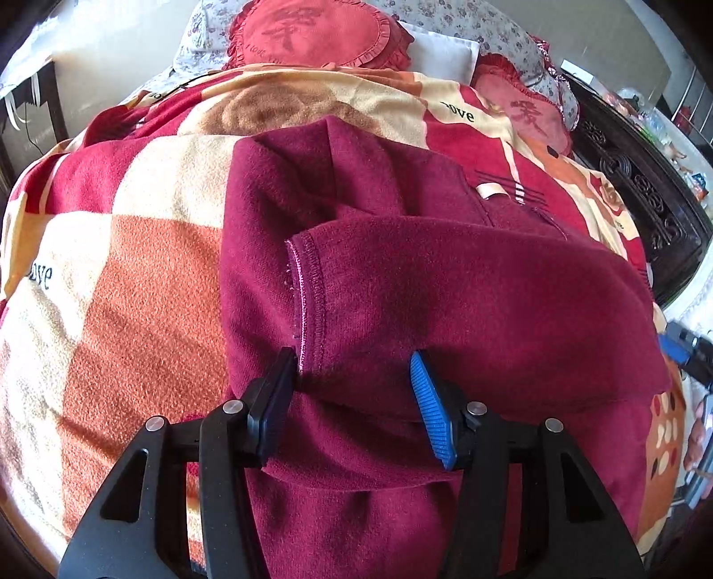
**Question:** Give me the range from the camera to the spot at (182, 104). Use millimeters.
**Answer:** 186

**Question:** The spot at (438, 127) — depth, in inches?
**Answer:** 11.2

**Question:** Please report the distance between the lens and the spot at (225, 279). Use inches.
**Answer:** 4.5

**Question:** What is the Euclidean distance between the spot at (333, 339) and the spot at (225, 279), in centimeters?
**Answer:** 5.6

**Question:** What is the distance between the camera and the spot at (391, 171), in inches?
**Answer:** 5.4

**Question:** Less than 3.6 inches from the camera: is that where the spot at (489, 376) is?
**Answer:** no

